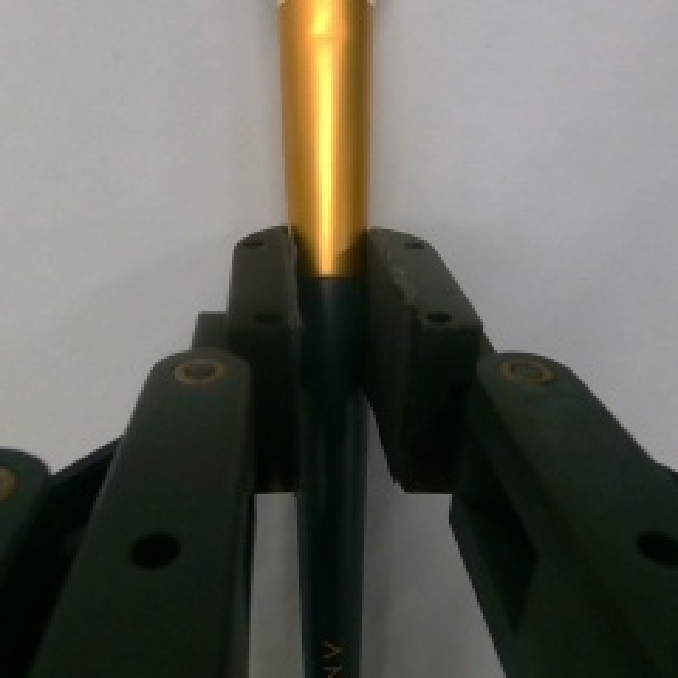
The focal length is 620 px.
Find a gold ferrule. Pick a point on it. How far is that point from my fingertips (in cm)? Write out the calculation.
Where the fingertips would meet: pixel (321, 312), depth ≈ 10.8 cm
Gold ferrule: pixel (326, 128), depth ≈ 9.7 cm
Ahead = object depth - fingertip depth = 9.7 - 10.8 = -1.1 cm
Right of the fingertips ≈ 0.0 cm
Down from the fingertips ≈ -2.9 cm
Straight-line distance = √(ahead² + right² + down²) = √((-1.1)² + 0.0² + (-2.9)²) = 3.1 cm
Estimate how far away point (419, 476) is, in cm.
9.1
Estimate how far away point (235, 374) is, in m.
0.08
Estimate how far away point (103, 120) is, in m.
0.12
